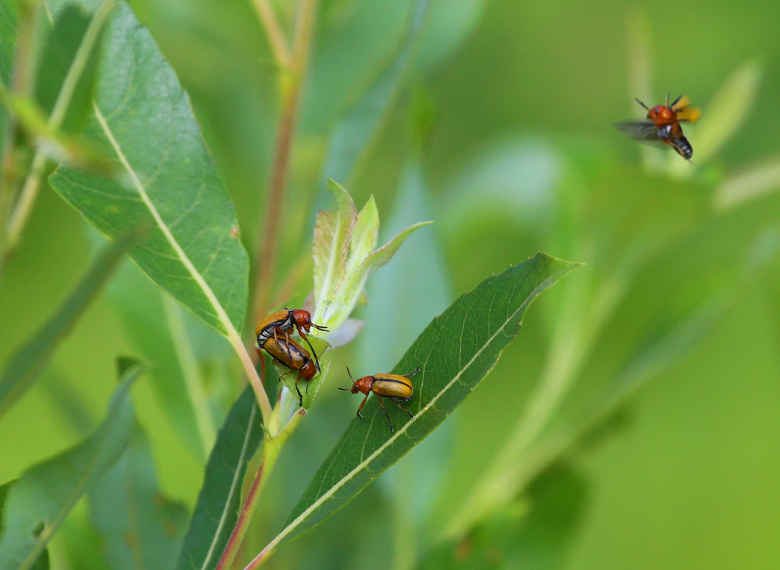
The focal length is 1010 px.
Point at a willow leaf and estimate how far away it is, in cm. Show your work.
Location: (434, 387)
Endpoints: (263, 557), (548, 256)
Span in the image = sqrt((548 - 263)**2 + (557 - 256)**2) = 415 px
Actual span ~ 3.7 cm
Depth = focal length * actual span / span in the image = 1010 * 3.7 / 415 = 9.0 cm
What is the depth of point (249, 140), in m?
0.19
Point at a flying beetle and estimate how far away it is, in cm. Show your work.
Location: (664, 125)
Endpoints: (615, 128), (698, 119)
Span in the image = sqrt((698 - 615)**2 + (128 - 119)**2) = 83 px
Actual span ~ 1.0 cm
Depth = focal length * actual span / span in the image = 1010 * 1.0 / 83 = 12.2 cm
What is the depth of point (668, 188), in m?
0.14
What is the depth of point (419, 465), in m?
0.14
